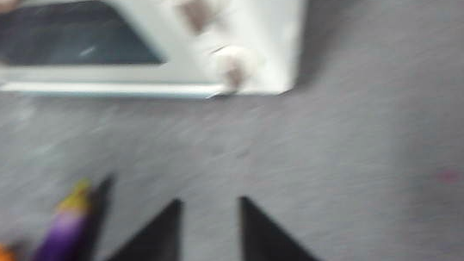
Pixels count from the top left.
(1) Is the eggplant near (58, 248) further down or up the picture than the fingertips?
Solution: down
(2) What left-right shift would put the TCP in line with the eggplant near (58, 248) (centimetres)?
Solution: left by 13
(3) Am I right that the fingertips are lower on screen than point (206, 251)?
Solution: no
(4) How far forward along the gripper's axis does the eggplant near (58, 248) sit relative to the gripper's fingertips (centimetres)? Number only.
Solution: 17
